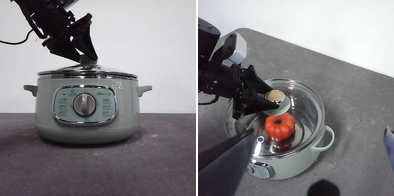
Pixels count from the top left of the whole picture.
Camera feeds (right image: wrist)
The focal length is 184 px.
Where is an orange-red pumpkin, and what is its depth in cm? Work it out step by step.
Position in the image: (279, 125)
Edge pixels: (265, 131), (294, 125)
Size in pixels = √((294 − 265)² + (131 − 125)²) = 30 px
Real size ≈ 7.6 cm
Distance = focal length × real size / size in pixels = 184 × 7.6 / 30 = 46.6 cm
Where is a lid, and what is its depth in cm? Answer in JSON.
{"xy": [305, 105], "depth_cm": 54.2}
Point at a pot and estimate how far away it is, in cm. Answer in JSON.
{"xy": [292, 163], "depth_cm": 41.7}
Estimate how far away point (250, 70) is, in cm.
40.8
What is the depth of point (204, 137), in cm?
55.4
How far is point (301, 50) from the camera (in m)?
0.91
